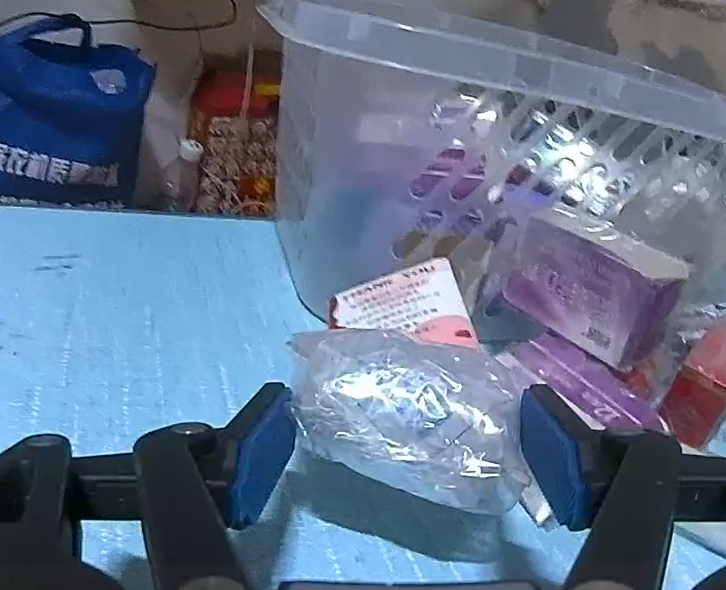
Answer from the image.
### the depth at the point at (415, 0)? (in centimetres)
around 109.4 cm

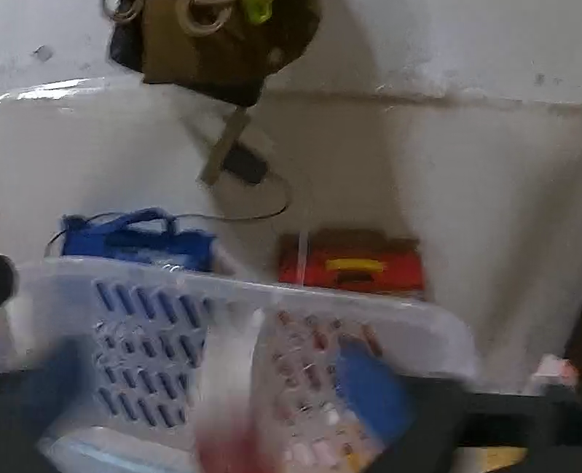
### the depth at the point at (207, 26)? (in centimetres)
around 62.0 cm

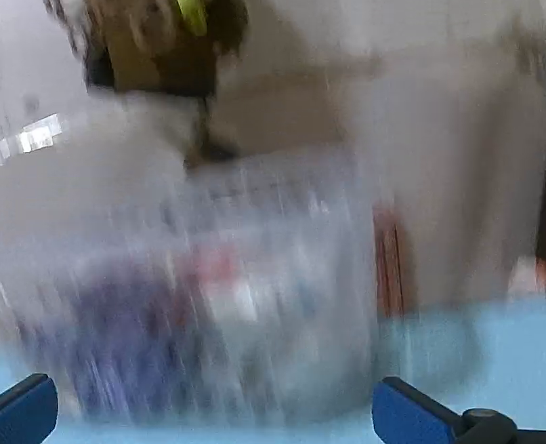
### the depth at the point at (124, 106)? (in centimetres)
around 96.9 cm

